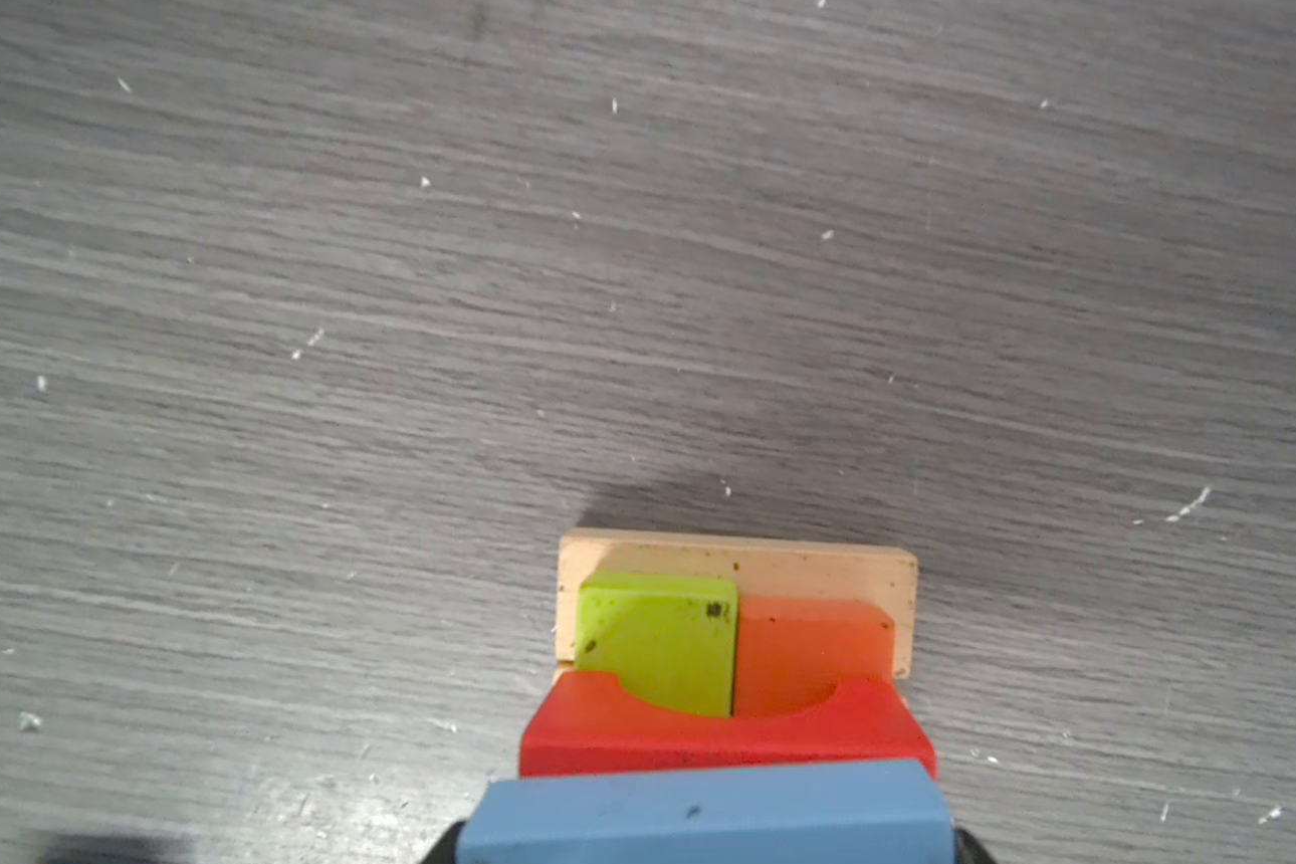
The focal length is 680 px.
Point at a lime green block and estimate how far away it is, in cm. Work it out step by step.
Position in the image: (658, 638)
Endpoints: (578, 637), (735, 647)
Span in pixels = √((735 − 578)² + (647 − 637)²) = 157 px
Real span ≈ 2.9 cm
Depth = focal length × real span / span in pixels = 680 × 2.9 / 157 = 12.6 cm
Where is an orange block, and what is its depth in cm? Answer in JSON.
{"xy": [811, 643], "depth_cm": 12.7}
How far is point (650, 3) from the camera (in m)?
0.146
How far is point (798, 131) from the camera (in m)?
0.148
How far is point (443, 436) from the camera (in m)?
0.151
